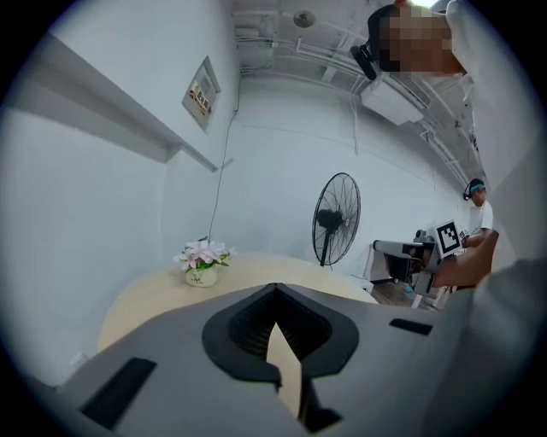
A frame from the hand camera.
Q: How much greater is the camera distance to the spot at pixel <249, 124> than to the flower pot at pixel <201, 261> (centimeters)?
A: 105.5
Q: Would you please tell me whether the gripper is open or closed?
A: Slightly open, nearly closed at the tips.
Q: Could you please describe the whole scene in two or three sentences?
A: This is a wide fisheye view of a white-walled room with pipes along the ceiling, with a dark gripper in the foreground. A pot of pink and white flowers sits on a pale wooden surface, and a black fan stands near the back wall. Two people wearing headgear are on the right, one of them close to the camera, and a black and white square marker is visible near the other.
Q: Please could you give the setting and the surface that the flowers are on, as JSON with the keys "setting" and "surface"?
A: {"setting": "indoor room with white walls and exposed ceiling pipes", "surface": "pale wooden tabletop with a curved edge"}
